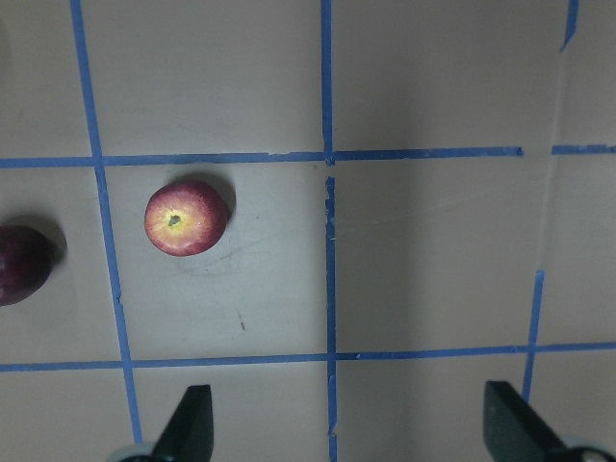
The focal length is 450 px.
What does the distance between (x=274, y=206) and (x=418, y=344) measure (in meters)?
0.236

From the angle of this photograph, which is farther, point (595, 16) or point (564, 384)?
point (564, 384)

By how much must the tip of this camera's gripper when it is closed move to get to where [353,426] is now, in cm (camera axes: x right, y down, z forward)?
(4.1, 18.5, 39.7)

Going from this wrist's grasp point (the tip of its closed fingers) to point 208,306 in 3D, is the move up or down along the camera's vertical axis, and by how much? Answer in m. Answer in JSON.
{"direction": "down", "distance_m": 0.026}

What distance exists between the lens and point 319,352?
1.731 feet

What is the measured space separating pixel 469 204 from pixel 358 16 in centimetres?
22.4

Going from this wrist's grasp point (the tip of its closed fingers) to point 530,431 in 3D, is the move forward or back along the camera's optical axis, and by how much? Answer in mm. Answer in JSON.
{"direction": "back", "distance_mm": 46}

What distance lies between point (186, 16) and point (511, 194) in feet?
1.241

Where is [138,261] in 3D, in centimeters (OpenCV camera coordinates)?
(-19.0, 3.1, 49.1)

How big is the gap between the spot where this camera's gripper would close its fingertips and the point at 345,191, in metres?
0.333

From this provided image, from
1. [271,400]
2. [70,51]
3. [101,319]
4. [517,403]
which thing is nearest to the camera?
[517,403]

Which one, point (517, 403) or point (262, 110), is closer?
point (517, 403)

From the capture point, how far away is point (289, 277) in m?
0.501

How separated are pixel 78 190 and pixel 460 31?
16.53 inches

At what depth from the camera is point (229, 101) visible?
1.468 ft

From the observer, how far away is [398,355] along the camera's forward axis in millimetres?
532

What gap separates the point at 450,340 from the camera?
1.732 ft

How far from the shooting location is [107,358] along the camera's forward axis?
521 millimetres

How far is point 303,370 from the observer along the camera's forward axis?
53.3cm

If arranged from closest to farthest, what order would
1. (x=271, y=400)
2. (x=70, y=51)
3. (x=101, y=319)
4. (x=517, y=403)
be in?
(x=517, y=403)
(x=70, y=51)
(x=101, y=319)
(x=271, y=400)

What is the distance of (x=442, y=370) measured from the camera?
1.767 ft

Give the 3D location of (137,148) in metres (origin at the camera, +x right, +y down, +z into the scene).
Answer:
(-0.178, -0.086, 0.458)

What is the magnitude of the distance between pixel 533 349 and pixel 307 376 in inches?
10.75

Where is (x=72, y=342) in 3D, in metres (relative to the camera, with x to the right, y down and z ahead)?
(-0.274, 0.126, 0.514)

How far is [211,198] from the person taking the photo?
0.431 metres

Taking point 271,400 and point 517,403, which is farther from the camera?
point 271,400

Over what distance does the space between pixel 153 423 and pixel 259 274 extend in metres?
0.235
